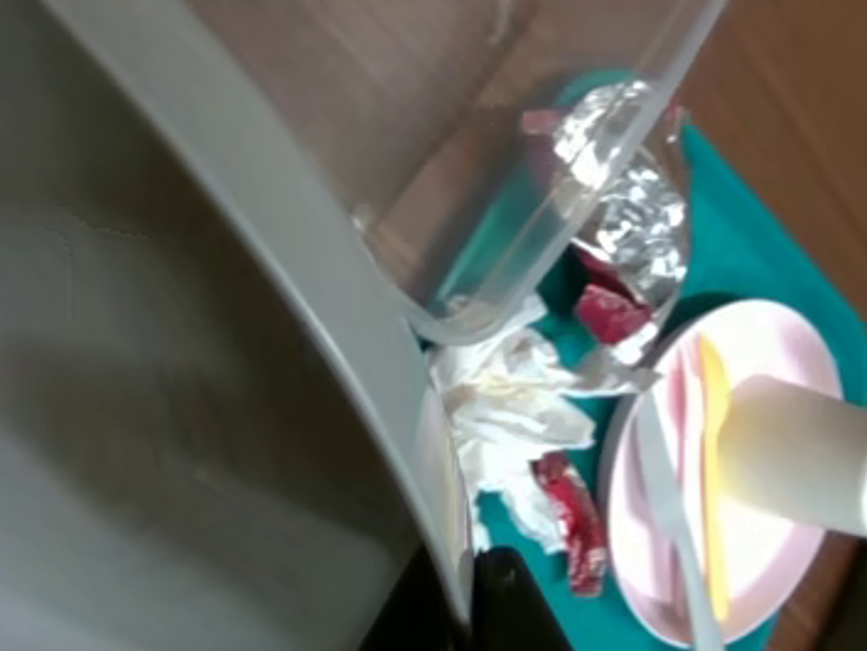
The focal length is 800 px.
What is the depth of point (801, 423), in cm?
40.6
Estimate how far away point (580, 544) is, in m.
0.372
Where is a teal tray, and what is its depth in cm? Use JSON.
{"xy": [750, 264], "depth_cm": 44.1}
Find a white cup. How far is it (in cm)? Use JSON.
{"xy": [821, 463], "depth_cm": 39.0}
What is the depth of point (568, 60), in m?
0.337
